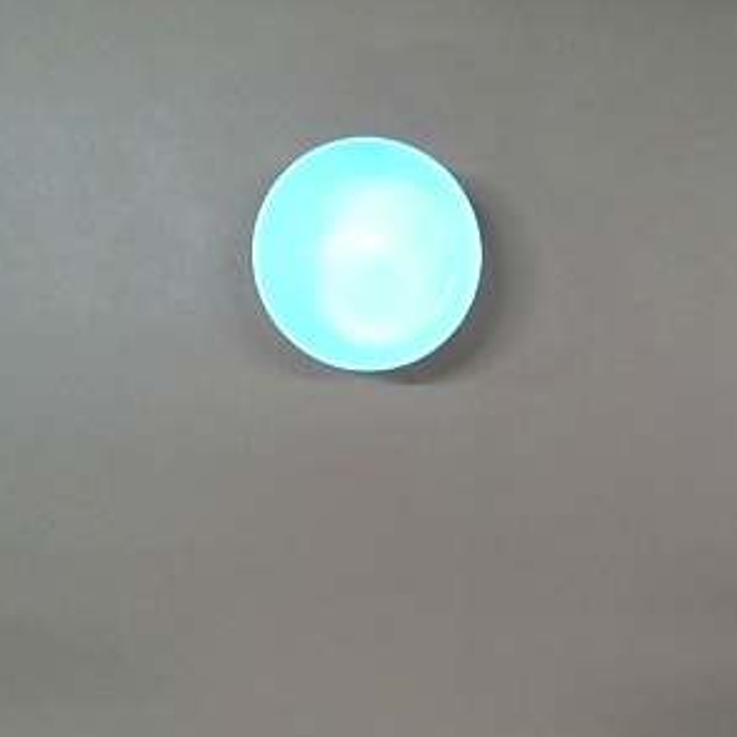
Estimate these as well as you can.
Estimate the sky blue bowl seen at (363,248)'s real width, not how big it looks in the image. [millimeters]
122 millimeters
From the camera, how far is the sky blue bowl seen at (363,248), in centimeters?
53.9 centimeters
